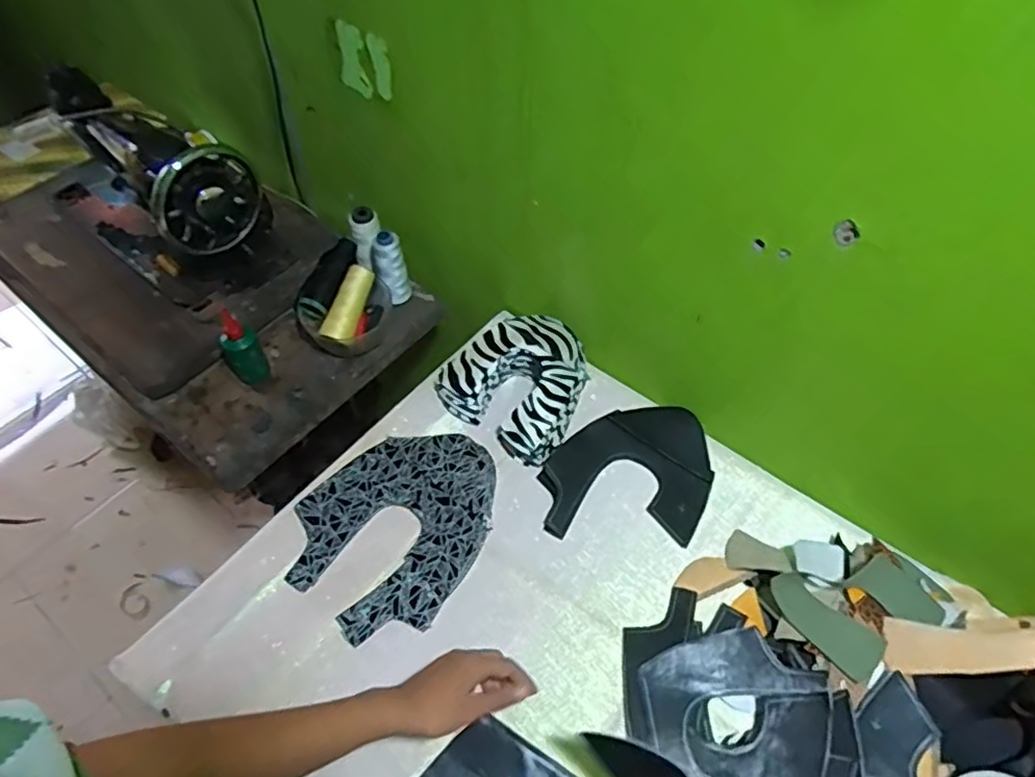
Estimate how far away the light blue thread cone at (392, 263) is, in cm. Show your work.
Edges: (379, 231), (400, 305)
True size ≈ 10.7 cm
Size in pixels = sqrt((400 - 379)^2 + (305 - 231)^2) = 77 px
Focal length ≈ 630 px
Distance = focal length * true size / size in pixels = 630 * 10.7 / 77 = 87.5 cm
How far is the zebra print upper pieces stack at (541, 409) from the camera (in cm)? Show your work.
Edges: (447, 360), (562, 441)
True size ≈ 18.0 cm
Size in pixels = sqrt((562 - 447)^2 + (441 - 360)^2) = 141 px
Distance = focal length * true size / size in pixels = 630 * 18.0 / 141 = 80.4 cm
